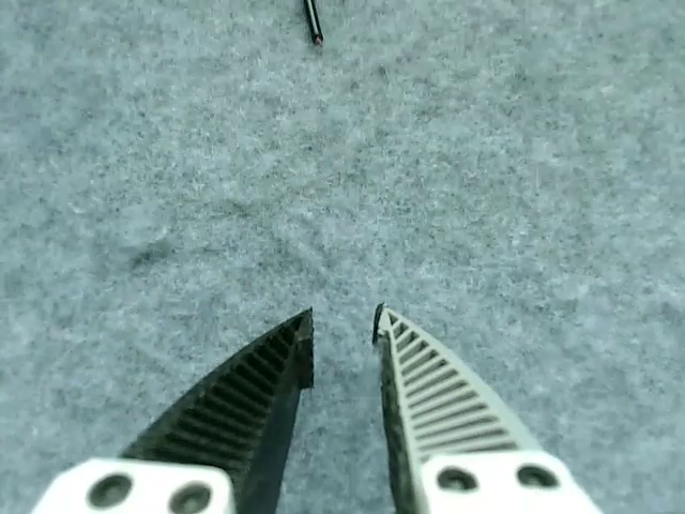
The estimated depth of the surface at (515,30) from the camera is 0.144 metres.
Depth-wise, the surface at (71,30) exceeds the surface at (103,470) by 0.075 metres.
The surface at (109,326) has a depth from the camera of 0.140 metres.
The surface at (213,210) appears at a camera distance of 0.142 metres.
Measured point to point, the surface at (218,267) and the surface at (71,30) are 0.087 metres apart.
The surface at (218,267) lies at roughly 0.140 metres from the camera.
